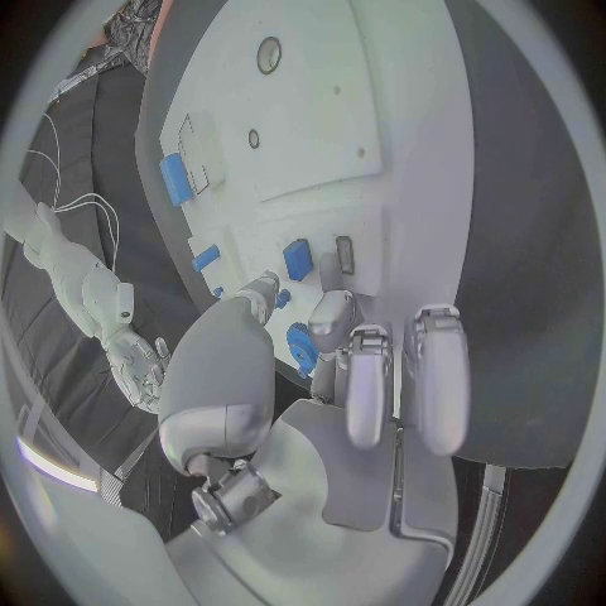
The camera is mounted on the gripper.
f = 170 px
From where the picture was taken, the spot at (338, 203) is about 10.6 cm away.
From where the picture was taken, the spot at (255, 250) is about 18.3 cm away.
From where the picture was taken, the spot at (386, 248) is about 10.2 cm away.
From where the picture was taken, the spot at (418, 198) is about 7.6 cm away.
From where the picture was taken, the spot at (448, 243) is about 7.6 cm away.
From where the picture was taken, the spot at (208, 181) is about 14.3 cm away.
